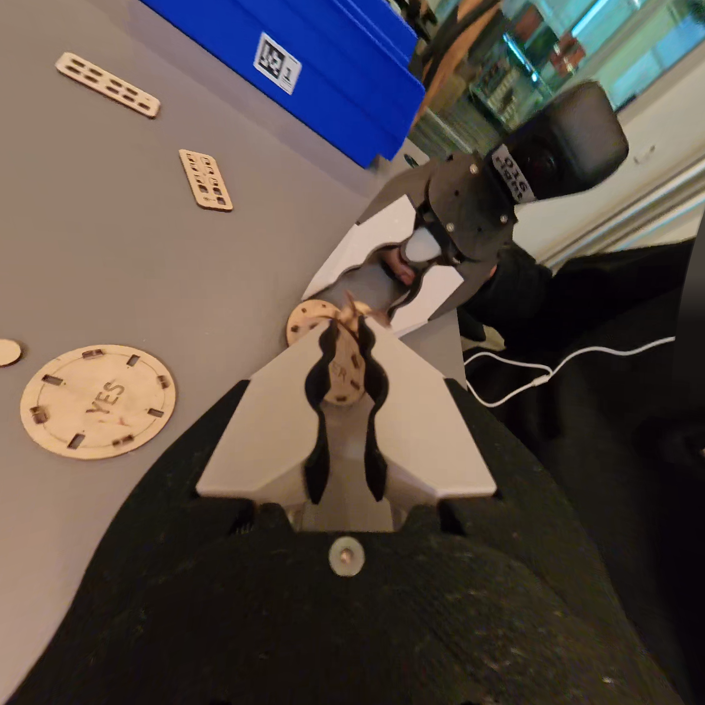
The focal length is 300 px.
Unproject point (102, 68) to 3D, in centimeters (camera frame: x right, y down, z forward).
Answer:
(-18.2, -20.7, 21.7)

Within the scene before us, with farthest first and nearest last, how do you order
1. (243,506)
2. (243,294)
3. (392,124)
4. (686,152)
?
(686,152) > (392,124) > (243,294) > (243,506)

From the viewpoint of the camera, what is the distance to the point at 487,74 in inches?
163.79

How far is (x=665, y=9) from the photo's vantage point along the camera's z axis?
2728mm

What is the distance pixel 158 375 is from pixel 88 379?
0.086ft

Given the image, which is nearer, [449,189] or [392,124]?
[449,189]

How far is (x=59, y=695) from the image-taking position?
3.8cm

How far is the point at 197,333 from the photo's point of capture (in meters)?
0.17

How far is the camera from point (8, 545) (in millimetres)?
103

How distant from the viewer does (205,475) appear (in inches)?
2.63

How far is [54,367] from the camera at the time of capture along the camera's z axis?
0.420ft

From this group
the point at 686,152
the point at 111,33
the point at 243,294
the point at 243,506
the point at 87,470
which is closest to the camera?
the point at 243,506

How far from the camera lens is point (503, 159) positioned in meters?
0.19

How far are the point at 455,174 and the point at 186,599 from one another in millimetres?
247

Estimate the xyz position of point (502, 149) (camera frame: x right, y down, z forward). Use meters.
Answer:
(0.092, -0.124, 0.183)

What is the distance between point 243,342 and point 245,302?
1.18 inches

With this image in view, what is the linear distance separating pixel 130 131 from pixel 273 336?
0.17 m

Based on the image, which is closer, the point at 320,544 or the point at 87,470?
the point at 320,544

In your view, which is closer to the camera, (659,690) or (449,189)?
(659,690)

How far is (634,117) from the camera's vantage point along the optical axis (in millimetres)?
2139

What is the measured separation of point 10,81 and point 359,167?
0.985 ft

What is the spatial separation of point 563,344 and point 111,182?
40.3 cm

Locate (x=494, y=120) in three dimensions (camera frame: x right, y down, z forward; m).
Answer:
(2.200, -3.603, 4.651)
